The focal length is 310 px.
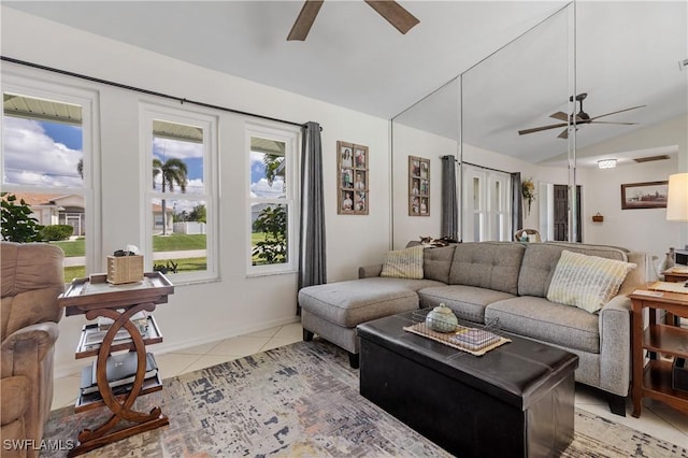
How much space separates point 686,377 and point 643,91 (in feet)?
6.86

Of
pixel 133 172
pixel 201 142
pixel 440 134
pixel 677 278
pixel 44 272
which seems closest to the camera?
pixel 44 272

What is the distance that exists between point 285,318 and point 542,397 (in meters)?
2.68

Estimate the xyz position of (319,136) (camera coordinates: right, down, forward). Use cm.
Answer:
(-28, -109, 361)

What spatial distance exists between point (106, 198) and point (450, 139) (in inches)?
139

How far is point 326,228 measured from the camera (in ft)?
12.5

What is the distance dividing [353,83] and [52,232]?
10.1 ft

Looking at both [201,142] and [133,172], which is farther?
[201,142]

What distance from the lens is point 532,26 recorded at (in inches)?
111

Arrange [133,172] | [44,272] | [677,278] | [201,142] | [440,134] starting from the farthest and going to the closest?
[440,134]
[201,142]
[133,172]
[677,278]
[44,272]

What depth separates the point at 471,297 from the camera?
2.63m

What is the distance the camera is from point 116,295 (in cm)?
162

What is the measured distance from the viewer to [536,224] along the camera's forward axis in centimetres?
302

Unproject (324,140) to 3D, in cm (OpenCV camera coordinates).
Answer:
(-25, -110, 381)

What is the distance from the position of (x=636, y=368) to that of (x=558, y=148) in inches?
74.1

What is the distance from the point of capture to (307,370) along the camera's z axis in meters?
2.38

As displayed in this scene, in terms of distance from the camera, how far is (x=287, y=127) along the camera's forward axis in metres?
3.51

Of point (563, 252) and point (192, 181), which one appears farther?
point (192, 181)

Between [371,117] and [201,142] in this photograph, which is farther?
[371,117]

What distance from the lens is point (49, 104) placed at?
2.39 m

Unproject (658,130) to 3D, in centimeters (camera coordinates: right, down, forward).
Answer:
(231, -72, 227)

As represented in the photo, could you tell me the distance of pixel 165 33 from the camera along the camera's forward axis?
2.50m

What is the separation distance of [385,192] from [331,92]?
1.55 meters
